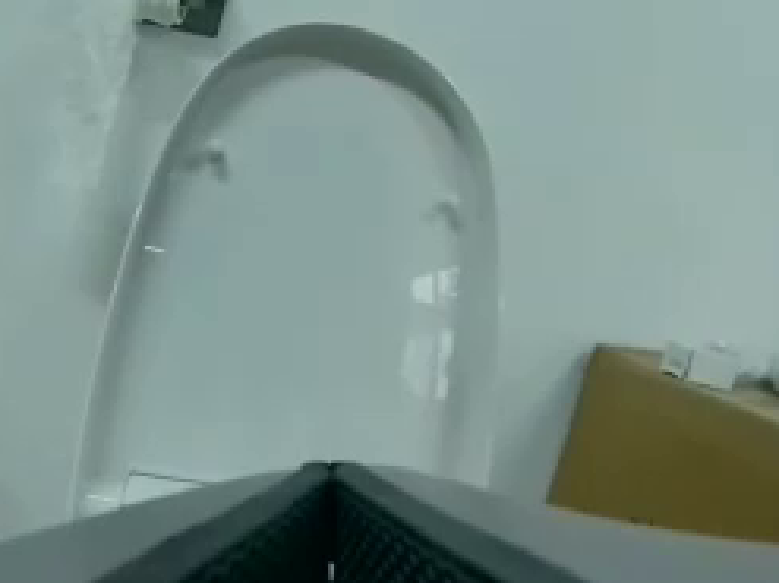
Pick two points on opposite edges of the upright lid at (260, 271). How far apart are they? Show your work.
True size: about 37.8 cm
Endpoints: (118, 271), (496, 271)
Size in pixels = 496 - 118 = 378 px
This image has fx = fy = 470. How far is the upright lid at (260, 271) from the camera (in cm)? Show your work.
Depth = focal length * true size / size in pixels = 470 * 37.8 / 378 = 47.0 cm
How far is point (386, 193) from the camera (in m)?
0.50
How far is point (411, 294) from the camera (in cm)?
49.2
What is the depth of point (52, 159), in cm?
64.8
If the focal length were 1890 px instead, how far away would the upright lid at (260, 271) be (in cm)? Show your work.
Depth = focal length * true size / size in pixels = 1890 * 37.8 / 378 = 189.0 cm
